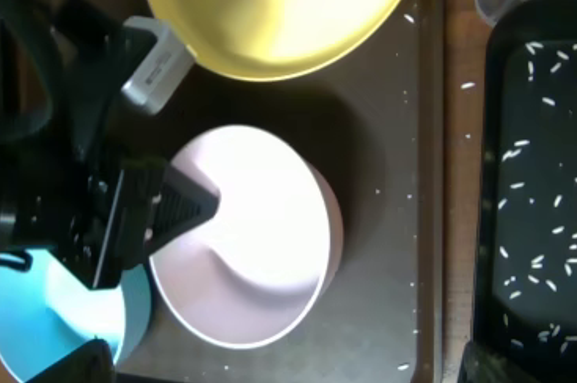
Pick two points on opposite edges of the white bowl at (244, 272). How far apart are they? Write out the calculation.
Real span ≈ 12.1 cm
Edges: (226, 347), (272, 135)
Span in pixels = √((272 - 226)² + (347 - 135)²) = 217 px
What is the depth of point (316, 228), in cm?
29.9
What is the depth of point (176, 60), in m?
0.241
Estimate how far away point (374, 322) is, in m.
0.302
